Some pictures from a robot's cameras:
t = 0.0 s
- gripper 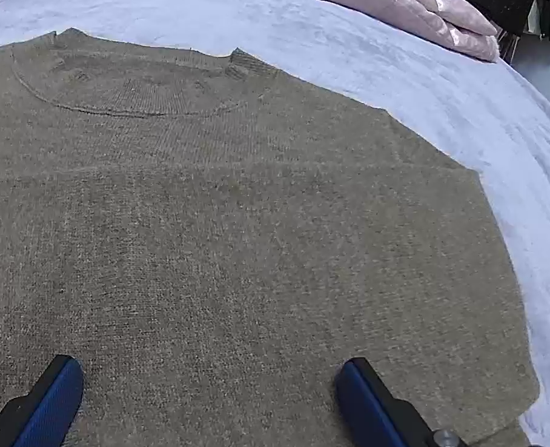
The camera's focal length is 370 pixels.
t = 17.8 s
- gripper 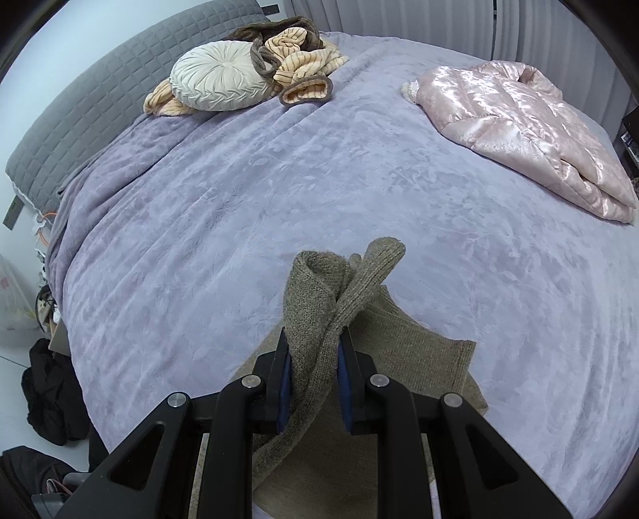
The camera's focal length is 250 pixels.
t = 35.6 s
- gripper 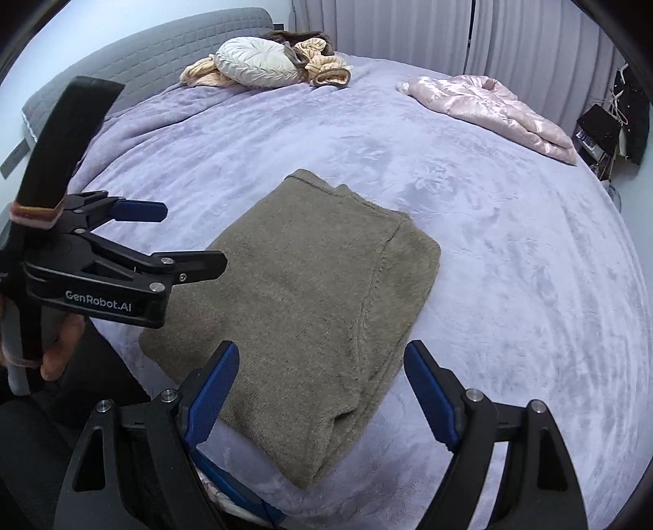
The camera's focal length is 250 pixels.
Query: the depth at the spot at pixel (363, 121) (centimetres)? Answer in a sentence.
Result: Looking through the camera, the spot at pixel (363, 121) is about 49.0 cm away.
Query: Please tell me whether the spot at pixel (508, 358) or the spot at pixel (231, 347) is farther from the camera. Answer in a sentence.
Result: Comparing how far the spot at pixel (508, 358) and the spot at pixel (231, 347) are from the camera, the farther is the spot at pixel (508, 358).
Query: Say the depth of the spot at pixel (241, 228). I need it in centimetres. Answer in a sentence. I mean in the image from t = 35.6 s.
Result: Relative to the camera, the spot at pixel (241, 228) sits at a depth of 25.1 cm.
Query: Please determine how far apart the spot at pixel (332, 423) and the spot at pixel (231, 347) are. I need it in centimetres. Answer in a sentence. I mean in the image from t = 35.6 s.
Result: The straight-line distance between the spot at pixel (332, 423) and the spot at pixel (231, 347) is 8.9 cm.
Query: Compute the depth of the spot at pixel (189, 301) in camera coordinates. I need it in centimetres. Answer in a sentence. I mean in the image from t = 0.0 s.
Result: Along the camera's viewing axis, the spot at pixel (189, 301) is 11.9 cm out.
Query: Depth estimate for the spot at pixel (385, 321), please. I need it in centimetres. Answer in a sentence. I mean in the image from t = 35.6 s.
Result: The spot at pixel (385, 321) appears at a camera distance of 19.2 cm.
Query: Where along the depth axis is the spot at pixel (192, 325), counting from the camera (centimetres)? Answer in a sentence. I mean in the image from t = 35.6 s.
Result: Along the camera's viewing axis, the spot at pixel (192, 325) is 19.1 cm out.
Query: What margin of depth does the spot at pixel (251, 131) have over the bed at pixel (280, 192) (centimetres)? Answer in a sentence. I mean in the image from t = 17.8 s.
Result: The distance from the camera to the spot at pixel (251, 131) exceeds that to the bed at pixel (280, 192) by 13.1 cm.
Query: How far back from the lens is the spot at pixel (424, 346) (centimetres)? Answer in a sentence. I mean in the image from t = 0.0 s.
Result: Measured from the camera, the spot at pixel (424, 346) is 13.3 cm away.
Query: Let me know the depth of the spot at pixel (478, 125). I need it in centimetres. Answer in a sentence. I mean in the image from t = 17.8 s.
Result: The spot at pixel (478, 125) appears at a camera distance of 32.0 cm.
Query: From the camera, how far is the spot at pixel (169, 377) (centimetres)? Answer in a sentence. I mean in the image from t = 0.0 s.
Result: The spot at pixel (169, 377) is at a depth of 10.1 cm.
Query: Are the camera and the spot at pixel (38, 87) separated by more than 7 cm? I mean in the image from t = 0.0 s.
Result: yes
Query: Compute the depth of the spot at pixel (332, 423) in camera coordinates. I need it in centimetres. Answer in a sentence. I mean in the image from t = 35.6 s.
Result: The distance between the lens and the spot at pixel (332, 423) is 14.6 cm.
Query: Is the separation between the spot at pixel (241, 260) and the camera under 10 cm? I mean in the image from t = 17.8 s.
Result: no
